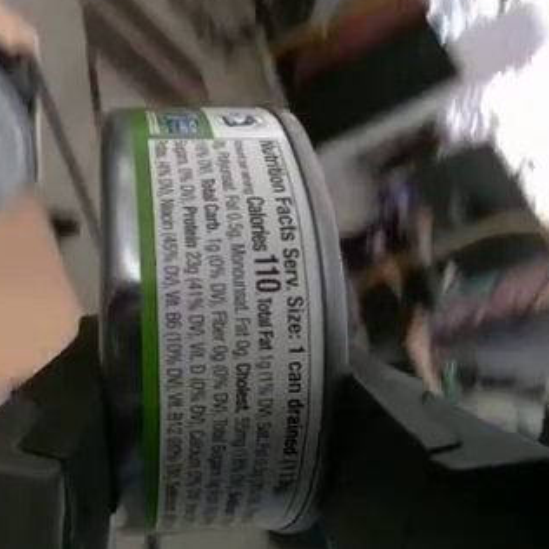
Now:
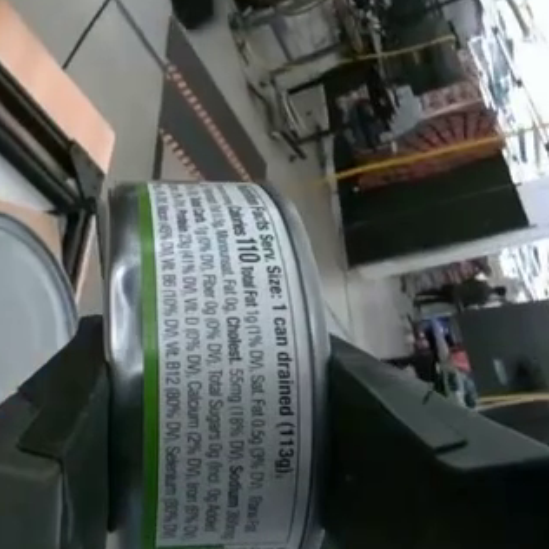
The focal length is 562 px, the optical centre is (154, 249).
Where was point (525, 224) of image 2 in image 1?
[461, 77]
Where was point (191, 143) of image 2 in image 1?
[125, 56]
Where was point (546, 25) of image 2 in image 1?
out of view
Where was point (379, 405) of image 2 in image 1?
on the gripper
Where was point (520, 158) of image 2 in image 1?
[446, 12]
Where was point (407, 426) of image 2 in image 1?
on the gripper
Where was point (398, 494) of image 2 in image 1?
on the gripper
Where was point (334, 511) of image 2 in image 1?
on the gripper
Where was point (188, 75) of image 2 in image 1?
out of view
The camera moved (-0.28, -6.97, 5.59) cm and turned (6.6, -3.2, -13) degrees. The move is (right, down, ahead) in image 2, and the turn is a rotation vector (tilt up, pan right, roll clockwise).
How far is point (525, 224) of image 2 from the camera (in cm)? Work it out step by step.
In image 1: (461, 77)
Lens distortion: small
Corrected for the turn = (461, 77) rotated by (-6.6, 3.2, 13) degrees = (520, 218)
Shift in y = 218 - 224 = -6 px, too small to triangulate
Depth ≈ 475.7 cm
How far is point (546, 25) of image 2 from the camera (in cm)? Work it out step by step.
In image 1: out of view, so can't triangulate
Depth ≈ 427.1 cm
